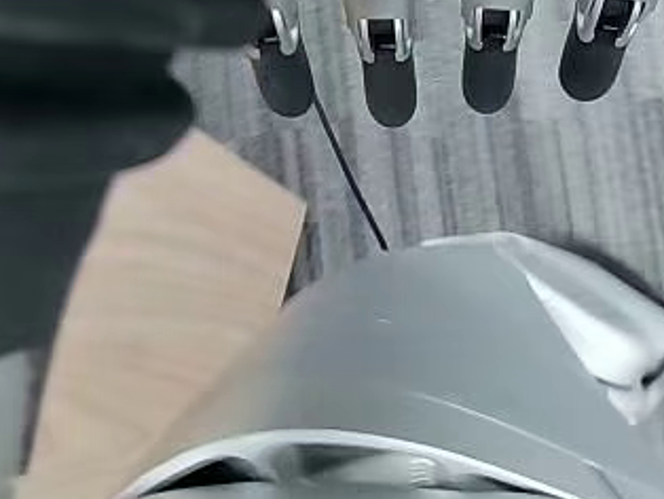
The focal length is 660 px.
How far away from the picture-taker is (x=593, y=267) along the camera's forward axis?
0.577 meters

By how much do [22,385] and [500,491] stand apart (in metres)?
0.071

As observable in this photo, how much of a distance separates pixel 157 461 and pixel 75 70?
8.1cm

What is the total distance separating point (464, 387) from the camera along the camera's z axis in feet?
0.413

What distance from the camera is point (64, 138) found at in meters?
0.056

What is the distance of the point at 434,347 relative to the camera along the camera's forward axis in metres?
0.141

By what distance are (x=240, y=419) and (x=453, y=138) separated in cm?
53.8

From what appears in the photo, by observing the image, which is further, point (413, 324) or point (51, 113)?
point (413, 324)

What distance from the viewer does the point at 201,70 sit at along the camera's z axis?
0.698m

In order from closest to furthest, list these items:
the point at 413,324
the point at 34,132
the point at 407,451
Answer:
the point at 34,132 < the point at 407,451 < the point at 413,324

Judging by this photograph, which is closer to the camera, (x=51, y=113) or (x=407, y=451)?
(x=51, y=113)

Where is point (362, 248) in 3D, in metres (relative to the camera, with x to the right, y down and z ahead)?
(0.031, -0.001, 0.632)

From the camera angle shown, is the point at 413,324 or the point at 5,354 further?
the point at 413,324

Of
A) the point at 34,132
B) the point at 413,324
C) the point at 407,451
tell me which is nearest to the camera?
the point at 34,132

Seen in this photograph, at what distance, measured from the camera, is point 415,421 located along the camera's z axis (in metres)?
0.113

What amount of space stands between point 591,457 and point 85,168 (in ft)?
0.313

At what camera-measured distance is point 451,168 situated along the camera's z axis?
0.619m

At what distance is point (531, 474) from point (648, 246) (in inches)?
20.66

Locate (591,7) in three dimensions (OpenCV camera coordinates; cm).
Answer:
(5.3, -5.0, 13.5)

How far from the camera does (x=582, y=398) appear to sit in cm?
13.6

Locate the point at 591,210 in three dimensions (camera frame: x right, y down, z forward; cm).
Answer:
(23.1, -3.5, 58.3)

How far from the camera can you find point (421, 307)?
0.526ft
